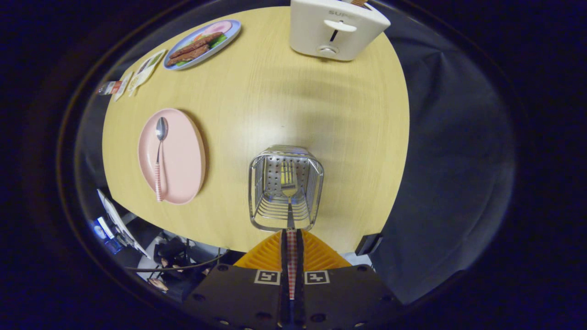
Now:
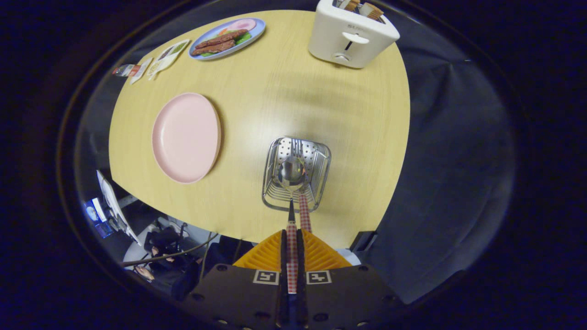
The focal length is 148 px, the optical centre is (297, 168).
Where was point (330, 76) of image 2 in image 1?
[317, 72]
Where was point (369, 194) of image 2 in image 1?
[372, 197]
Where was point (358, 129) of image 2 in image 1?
[355, 129]
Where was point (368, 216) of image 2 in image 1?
[373, 217]
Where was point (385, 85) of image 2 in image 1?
[379, 76]
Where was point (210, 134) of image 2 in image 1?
[194, 150]
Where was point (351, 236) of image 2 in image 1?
[356, 240]
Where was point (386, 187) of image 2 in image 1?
[390, 187]
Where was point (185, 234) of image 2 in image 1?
[192, 244]
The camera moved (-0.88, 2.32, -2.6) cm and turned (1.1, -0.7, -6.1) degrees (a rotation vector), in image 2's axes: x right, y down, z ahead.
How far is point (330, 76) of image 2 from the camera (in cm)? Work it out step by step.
Same point in image 1: (317, 72)
Lens distortion: too large to triangulate
Estimated depth ≈ 23.4 cm
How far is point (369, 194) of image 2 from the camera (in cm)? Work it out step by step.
Same point in image 1: (372, 197)
Lens distortion: too large to triangulate
Estimated depth ≈ 29.3 cm
